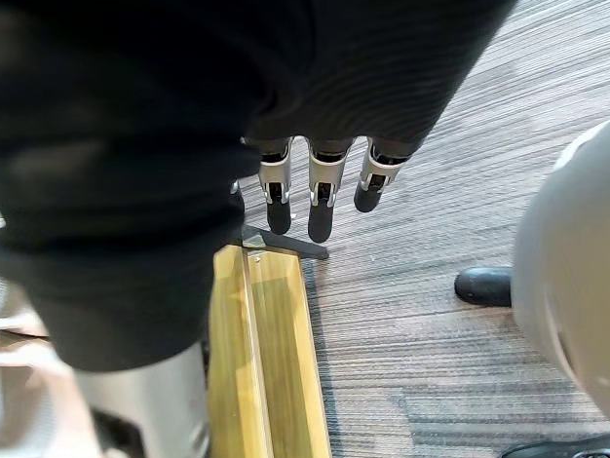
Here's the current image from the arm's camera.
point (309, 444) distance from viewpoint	497 mm
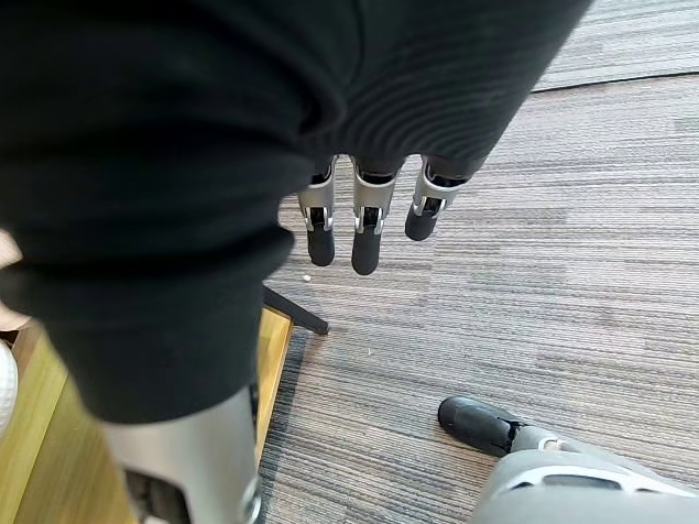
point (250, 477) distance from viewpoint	65 mm
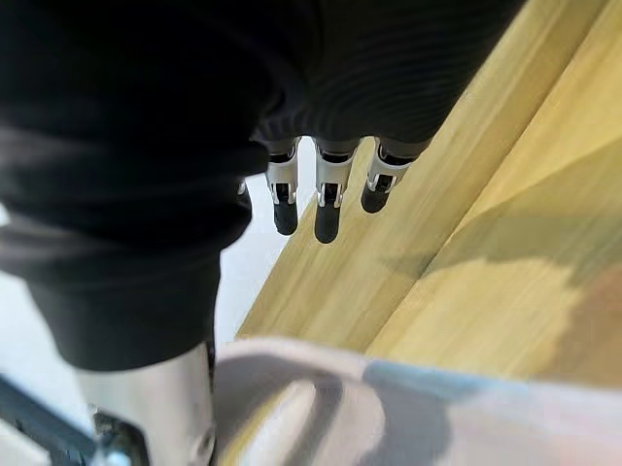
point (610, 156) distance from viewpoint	105 mm
